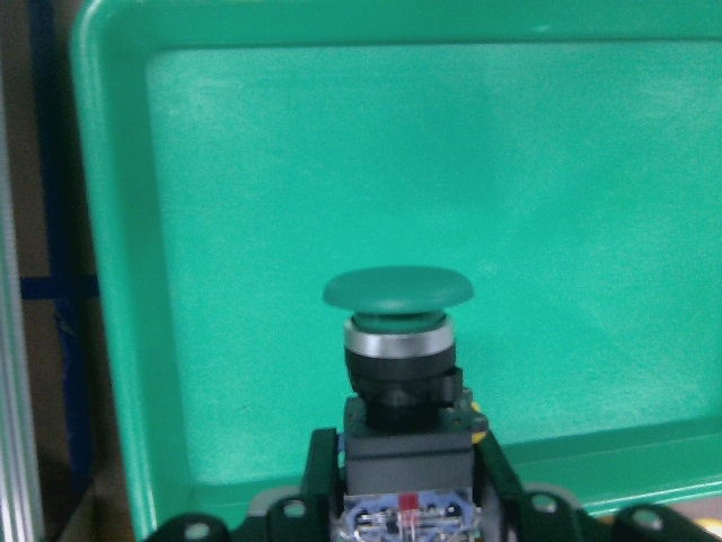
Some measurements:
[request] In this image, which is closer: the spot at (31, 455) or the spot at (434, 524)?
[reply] the spot at (434, 524)
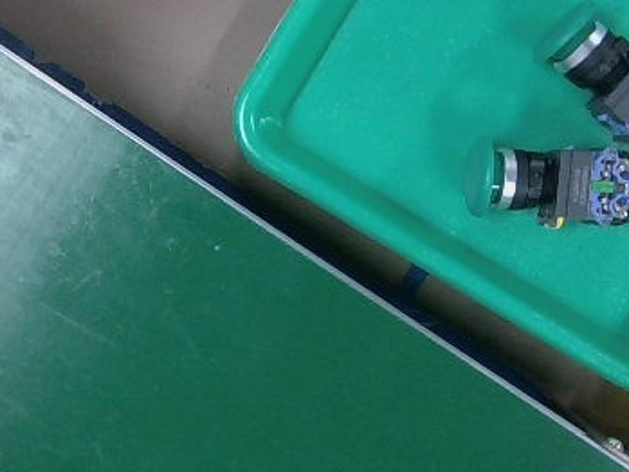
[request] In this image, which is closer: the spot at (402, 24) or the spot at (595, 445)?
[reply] the spot at (595, 445)
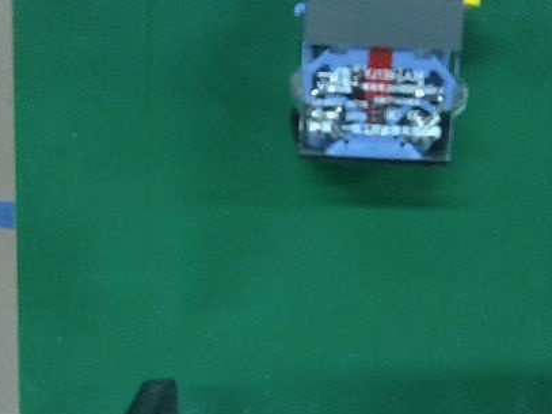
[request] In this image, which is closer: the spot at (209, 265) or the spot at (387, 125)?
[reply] the spot at (387, 125)
